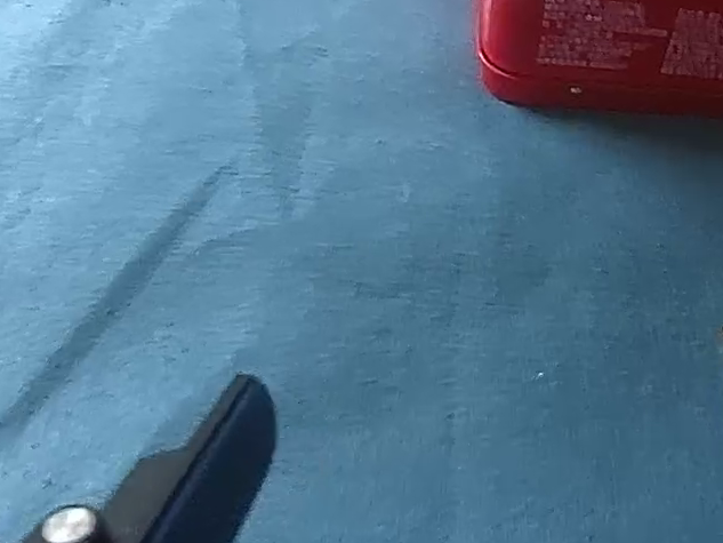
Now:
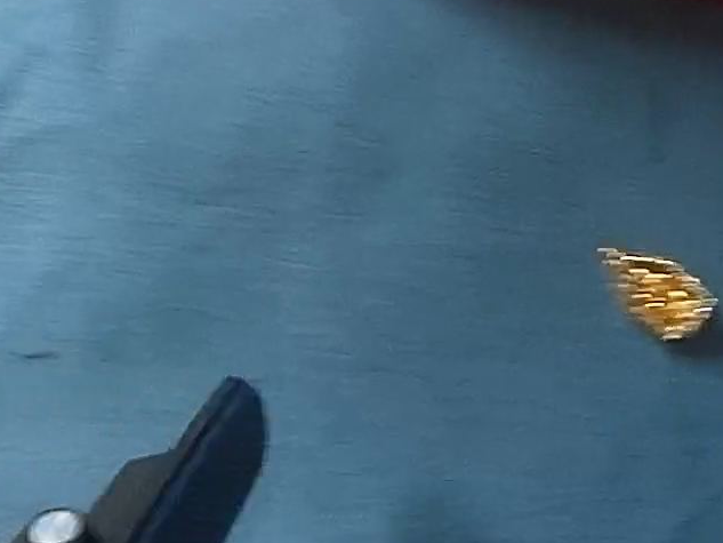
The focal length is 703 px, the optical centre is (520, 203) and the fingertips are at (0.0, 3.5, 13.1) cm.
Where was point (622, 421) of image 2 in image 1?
out of view
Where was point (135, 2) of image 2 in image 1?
[307, 133]
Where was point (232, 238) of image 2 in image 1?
[407, 324]
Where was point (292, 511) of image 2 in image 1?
out of view
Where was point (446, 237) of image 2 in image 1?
[591, 323]
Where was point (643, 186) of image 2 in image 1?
out of view
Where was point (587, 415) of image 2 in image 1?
[715, 465]
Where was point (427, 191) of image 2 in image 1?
[574, 287]
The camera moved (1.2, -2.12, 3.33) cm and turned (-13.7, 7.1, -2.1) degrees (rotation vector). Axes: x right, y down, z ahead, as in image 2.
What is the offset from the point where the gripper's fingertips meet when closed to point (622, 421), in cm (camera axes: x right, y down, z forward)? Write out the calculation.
In image 1: out of view, so can't triangulate
Estimated depth ~ 15.6 cm
Right of the camera ~ 2.4 cm
Down from the camera ~ 5.0 cm
From the fingertips = (right, down, depth) - fingertips = (2.4, 5.0, 15.6) - (0.0, 3.5, 13.1) = (2.4, 1.5, 2.5) cm
Is that point where the fingertips would close? no
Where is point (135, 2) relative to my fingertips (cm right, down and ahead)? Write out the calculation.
In image 1: (307, 133)
Lens distortion: too large to triangulate
Estimated depth ~ 16.7 cm
Right of the camera ~ -10.6 cm
Down from the camera ~ -5.5 cm
From the fingertips = (right, down, depth) - fingertips = (-10.6, -5.5, 16.7) - (0.0, 3.5, 13.1) = (-10.6, -9.0, 3.6) cm
Is that point where the fingertips would close? no
